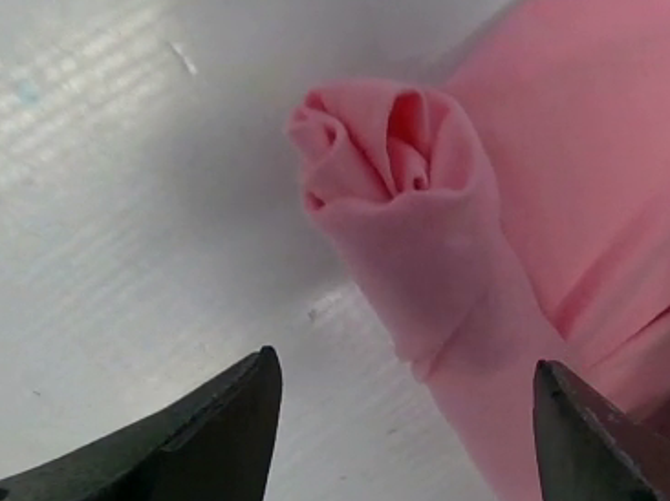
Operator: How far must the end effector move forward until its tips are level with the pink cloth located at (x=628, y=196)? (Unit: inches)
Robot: 3.3
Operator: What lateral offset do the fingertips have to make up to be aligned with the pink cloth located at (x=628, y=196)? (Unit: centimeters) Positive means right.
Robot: 6.6
